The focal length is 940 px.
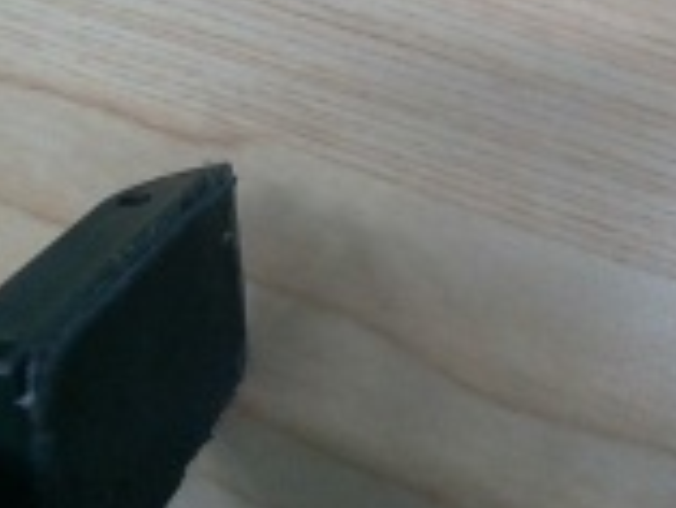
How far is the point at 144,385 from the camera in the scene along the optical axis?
0.252ft

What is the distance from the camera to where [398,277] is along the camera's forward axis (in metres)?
0.109

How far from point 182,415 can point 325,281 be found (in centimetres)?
3.1

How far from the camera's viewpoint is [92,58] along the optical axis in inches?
5.09

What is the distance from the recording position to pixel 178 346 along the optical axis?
0.082 meters

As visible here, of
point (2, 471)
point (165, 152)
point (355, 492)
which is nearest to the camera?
point (2, 471)

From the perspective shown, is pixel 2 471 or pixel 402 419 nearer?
pixel 2 471

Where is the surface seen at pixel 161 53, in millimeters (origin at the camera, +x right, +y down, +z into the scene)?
(-22, -26, 128)

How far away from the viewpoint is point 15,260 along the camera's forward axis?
0.118 meters

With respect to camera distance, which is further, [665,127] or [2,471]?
[665,127]

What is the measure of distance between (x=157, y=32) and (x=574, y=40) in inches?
2.18

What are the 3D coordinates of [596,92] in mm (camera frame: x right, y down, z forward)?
(33, -20, 114)

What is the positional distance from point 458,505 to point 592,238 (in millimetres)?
33

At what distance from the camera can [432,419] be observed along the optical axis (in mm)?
102

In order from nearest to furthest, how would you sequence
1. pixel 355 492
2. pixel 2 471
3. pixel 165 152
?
1. pixel 2 471
2. pixel 355 492
3. pixel 165 152

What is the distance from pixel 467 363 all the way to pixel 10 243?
56mm

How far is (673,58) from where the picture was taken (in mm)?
114

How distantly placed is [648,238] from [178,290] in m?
0.054

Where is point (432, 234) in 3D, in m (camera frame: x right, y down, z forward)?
(0.011, -0.002, 0.111)

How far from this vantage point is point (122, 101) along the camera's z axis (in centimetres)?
12.6

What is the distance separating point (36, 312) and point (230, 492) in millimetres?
41

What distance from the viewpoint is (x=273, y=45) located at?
12.5 cm
